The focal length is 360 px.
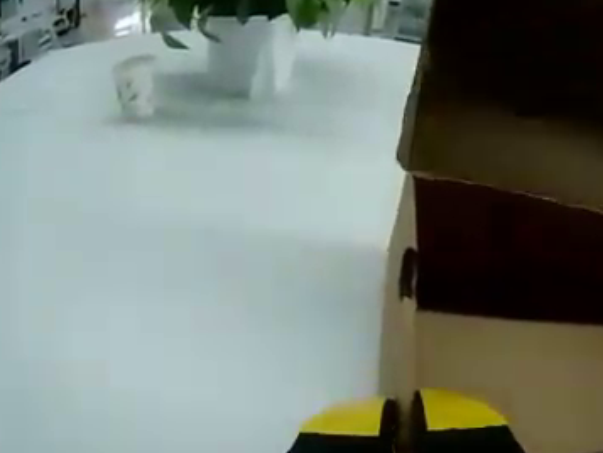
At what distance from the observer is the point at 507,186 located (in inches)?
7.80

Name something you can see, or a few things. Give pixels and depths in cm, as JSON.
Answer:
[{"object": "shoe box", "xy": [566, 354], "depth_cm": 18.5}, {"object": "small cup", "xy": [137, 81], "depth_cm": 44.2}, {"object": "table", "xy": [127, 286], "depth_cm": 25.3}]

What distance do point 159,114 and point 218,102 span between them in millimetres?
92

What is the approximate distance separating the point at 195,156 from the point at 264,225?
14.9 centimetres

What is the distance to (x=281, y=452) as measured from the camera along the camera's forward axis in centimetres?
16.5

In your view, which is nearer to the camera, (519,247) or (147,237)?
(519,247)

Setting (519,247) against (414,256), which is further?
(519,247)

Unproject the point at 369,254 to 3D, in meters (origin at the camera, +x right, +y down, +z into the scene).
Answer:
(0.052, 0.022, 0.275)

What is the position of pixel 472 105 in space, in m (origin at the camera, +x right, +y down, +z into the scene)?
(0.095, -0.072, 0.182)

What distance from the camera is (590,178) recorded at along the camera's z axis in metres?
0.179

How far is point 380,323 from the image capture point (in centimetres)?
22.5

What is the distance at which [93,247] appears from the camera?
28.4 centimetres

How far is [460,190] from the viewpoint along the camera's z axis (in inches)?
7.50

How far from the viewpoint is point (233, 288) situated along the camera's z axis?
0.825 feet

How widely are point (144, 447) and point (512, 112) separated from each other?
0.957 ft

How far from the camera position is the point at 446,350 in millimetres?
202

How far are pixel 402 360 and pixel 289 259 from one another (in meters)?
0.166

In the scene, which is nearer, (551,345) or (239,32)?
(551,345)
